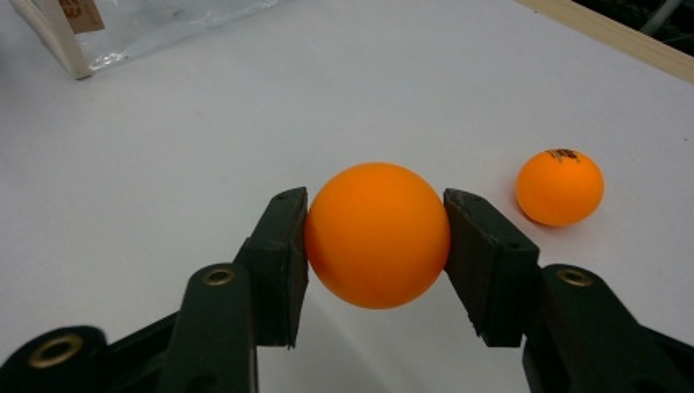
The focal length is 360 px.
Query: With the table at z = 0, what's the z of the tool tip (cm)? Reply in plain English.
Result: The drop is 6.8 centimeters.
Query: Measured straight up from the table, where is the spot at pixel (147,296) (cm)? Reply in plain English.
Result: Its height is 0.0 centimeters.
